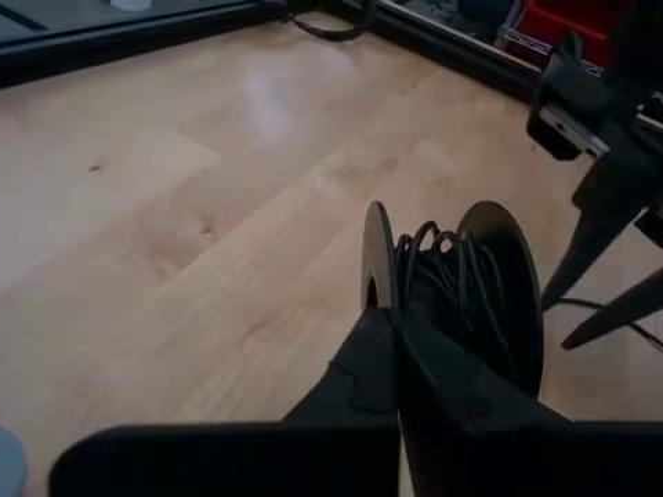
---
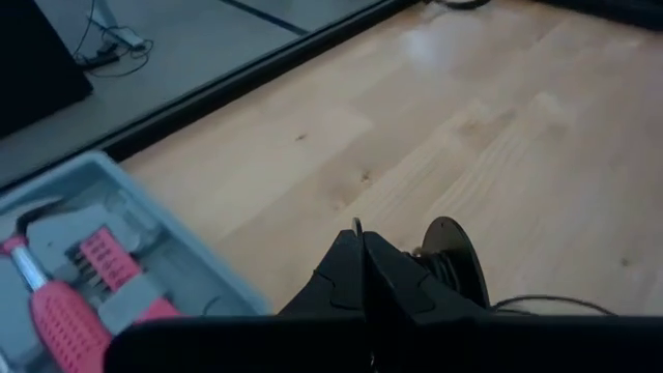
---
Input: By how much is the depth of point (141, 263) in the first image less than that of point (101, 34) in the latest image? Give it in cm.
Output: 199.1 cm
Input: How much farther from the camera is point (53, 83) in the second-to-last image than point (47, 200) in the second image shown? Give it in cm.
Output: 6.6 cm
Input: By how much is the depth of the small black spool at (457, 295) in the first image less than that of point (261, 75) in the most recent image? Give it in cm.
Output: 23.6 cm
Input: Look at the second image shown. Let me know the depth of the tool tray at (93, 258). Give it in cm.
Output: 20.1 cm
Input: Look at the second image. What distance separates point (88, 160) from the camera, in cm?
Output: 24.6 cm
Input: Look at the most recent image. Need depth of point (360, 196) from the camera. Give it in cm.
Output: 25.0 cm
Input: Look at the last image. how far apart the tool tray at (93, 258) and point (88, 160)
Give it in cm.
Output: 8.6 cm
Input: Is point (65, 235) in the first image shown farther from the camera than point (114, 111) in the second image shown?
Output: no
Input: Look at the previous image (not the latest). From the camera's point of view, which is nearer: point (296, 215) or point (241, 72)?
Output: point (296, 215)
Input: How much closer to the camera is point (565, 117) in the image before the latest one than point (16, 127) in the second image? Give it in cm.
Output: 134.0 cm
